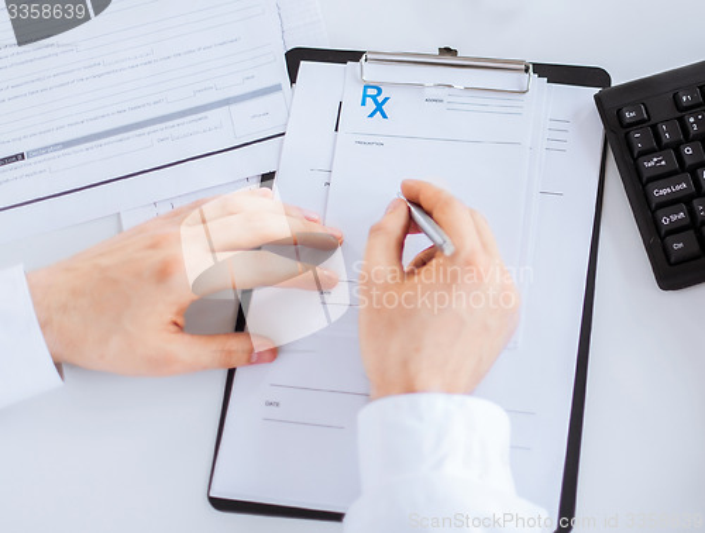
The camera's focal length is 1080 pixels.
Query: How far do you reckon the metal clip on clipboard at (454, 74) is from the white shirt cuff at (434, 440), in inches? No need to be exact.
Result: 11 inches
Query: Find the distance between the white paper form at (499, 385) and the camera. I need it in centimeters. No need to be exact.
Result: 71 centimeters
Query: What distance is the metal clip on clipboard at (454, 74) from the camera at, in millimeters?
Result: 792 millimeters
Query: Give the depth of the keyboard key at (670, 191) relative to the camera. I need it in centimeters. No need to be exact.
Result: 73 centimeters
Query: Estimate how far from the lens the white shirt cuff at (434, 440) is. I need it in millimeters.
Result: 647 millimeters
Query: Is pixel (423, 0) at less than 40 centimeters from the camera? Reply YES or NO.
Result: NO
